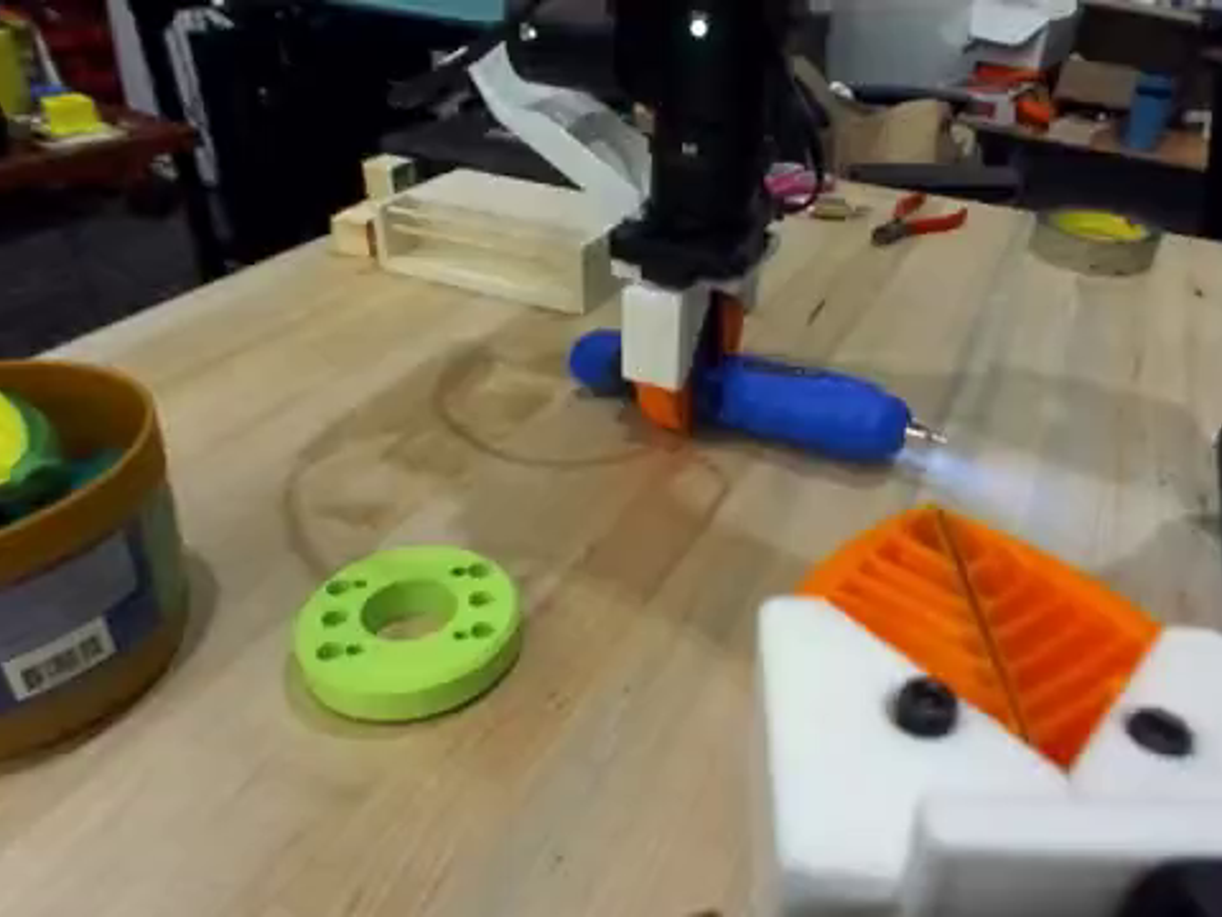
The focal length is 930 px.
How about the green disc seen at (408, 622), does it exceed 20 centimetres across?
no
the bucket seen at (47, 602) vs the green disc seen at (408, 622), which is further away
the green disc
